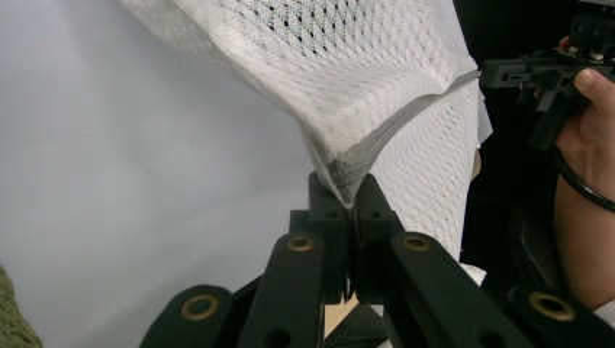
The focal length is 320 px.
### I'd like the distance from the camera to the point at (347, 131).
~0.122 m

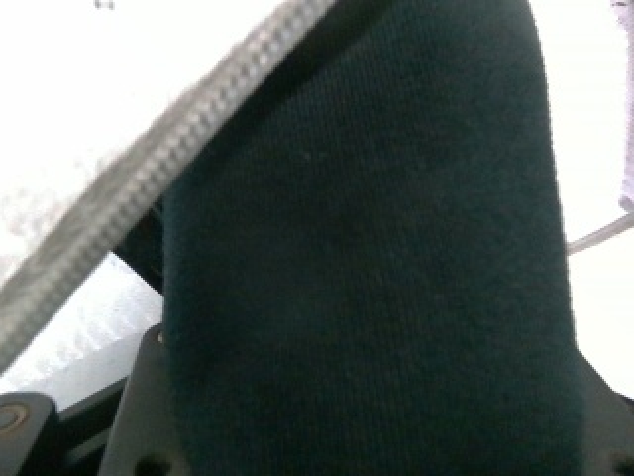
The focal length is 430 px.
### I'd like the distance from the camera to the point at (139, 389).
~0.065 m

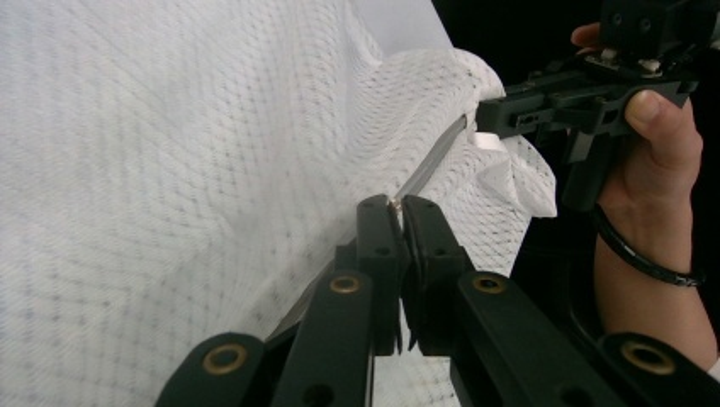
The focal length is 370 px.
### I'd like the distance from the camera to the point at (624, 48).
~0.186 m

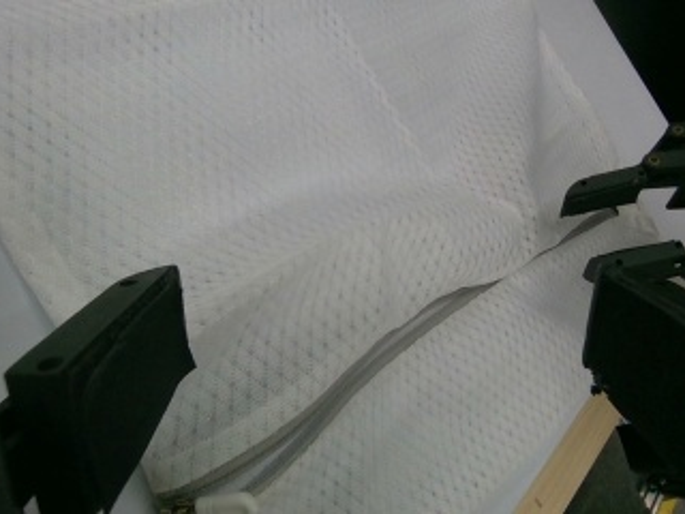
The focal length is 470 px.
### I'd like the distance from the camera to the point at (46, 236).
~0.169 m

